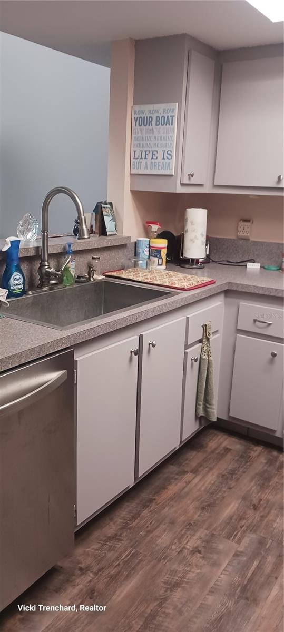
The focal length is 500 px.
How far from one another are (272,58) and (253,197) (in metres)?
0.74

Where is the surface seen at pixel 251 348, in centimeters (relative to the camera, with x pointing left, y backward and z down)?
(-55, -253, 16)

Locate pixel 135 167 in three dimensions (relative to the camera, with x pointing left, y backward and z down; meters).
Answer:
(0.04, -2.62, -0.77)

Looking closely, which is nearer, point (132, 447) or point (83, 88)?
point (132, 447)

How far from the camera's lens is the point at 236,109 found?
103 inches

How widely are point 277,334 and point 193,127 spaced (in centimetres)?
111

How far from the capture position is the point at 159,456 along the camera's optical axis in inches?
89.7

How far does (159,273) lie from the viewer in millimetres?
2564

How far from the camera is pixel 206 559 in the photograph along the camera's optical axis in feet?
6.02

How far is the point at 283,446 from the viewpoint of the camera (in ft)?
8.52

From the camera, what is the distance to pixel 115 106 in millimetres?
2594

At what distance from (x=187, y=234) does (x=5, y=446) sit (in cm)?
172

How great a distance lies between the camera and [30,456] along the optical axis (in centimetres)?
147

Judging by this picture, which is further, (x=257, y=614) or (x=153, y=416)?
(x=153, y=416)

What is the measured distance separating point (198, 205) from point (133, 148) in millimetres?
712

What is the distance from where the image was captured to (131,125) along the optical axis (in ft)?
8.48

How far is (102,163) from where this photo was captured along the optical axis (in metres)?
4.28

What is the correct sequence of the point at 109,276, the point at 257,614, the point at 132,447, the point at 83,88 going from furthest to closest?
the point at 83,88
the point at 109,276
the point at 132,447
the point at 257,614

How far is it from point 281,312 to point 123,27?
148 cm

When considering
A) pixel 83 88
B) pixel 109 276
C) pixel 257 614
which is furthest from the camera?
pixel 83 88

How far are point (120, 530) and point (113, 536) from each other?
0.05 metres

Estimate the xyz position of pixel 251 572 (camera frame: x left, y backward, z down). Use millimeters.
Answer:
(-386, -1786, 909)

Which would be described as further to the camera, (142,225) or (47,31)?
(142,225)
